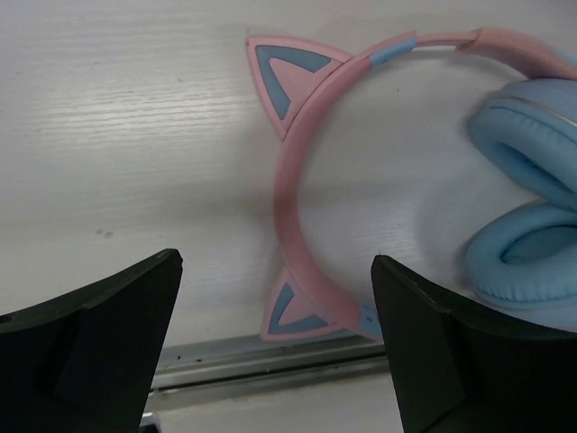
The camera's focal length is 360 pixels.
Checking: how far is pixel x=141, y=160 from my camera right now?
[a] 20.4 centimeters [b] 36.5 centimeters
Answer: [a]
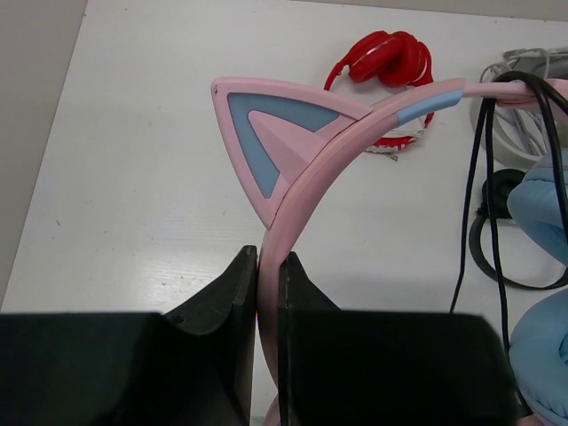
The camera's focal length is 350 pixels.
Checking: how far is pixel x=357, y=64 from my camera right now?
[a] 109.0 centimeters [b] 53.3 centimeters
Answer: [b]
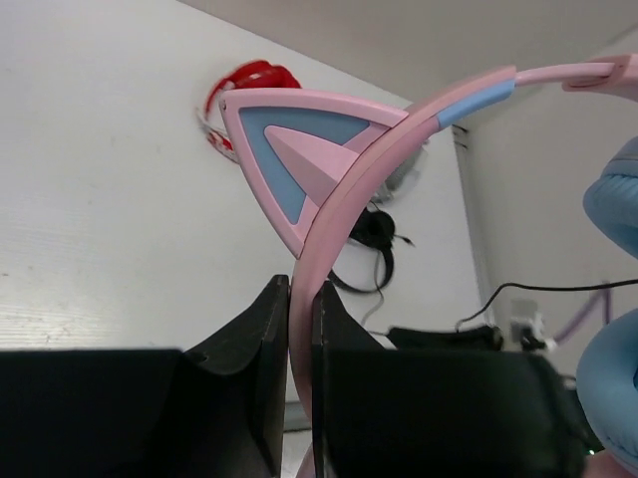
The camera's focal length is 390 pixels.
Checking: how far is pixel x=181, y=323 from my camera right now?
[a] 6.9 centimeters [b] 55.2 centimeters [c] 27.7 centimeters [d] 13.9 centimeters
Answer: [b]
